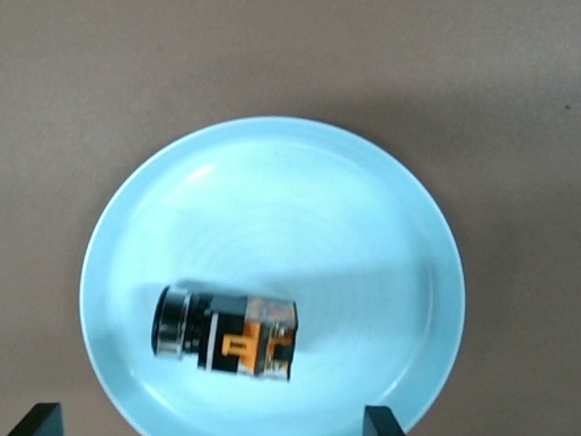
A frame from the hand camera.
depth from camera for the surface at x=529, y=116 10 inches
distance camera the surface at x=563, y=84 10 inches
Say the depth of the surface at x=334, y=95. 10 inches
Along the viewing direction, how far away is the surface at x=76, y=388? 10 inches
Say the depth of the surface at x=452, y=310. 10 inches
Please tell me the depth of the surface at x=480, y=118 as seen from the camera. 10 inches
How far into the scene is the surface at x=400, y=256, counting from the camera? 10 inches
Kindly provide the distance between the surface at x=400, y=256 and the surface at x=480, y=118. 3 inches
